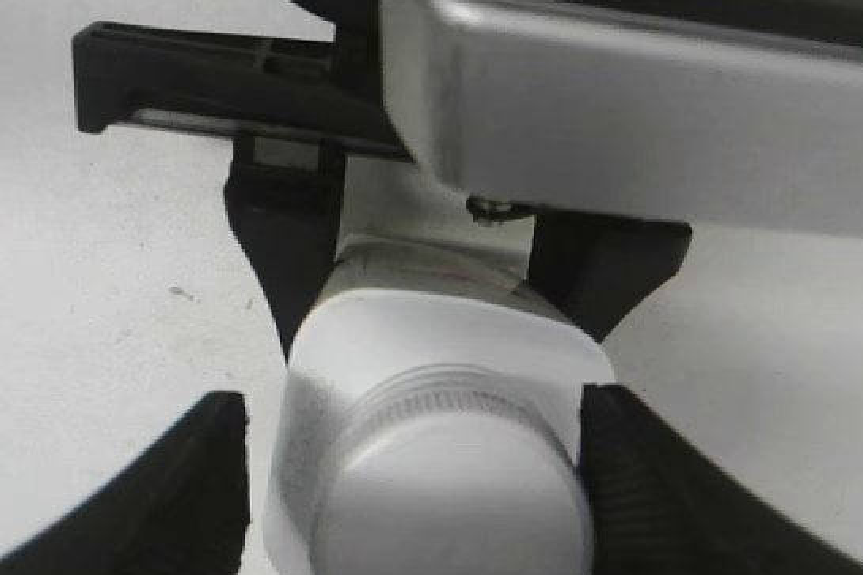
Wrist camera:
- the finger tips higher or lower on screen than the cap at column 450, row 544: higher
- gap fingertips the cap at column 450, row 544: 2.5 cm
